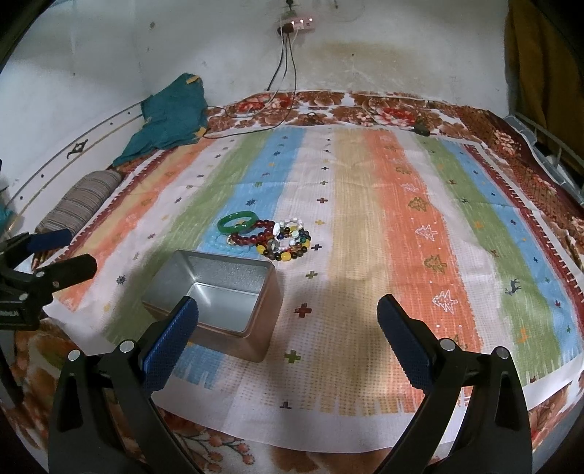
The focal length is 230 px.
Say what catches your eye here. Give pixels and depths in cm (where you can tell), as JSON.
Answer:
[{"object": "striped cloth", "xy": [402, 204], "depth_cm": 38.5}, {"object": "dark red bead bracelet", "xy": [256, 233]}, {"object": "green bangle", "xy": [235, 222]}, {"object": "empty open metal tin", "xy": [219, 295], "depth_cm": 28.7}]

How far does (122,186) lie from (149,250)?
0.475m

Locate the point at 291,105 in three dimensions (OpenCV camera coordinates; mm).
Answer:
(1, -615, 908)

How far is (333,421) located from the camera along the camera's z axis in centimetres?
15.4

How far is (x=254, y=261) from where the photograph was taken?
0.244 metres

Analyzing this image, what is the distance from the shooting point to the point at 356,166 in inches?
19.51

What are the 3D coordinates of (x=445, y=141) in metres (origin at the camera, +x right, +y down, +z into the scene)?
(0.555, -0.351, 0.616)

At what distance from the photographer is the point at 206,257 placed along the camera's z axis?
0.263 m

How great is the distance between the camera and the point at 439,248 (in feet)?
0.998

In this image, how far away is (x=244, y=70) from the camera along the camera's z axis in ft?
2.895

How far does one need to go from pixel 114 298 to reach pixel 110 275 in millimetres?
67

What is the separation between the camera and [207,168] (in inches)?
23.02

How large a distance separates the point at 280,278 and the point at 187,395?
0.196 m

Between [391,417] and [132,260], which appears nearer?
[391,417]

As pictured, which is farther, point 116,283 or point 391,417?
point 116,283

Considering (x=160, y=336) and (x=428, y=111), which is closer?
(x=160, y=336)

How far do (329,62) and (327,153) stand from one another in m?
0.636

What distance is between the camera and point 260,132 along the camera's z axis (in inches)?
29.43
